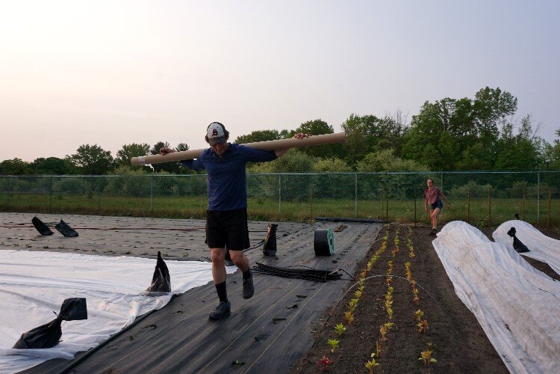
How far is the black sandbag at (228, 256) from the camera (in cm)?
757.0
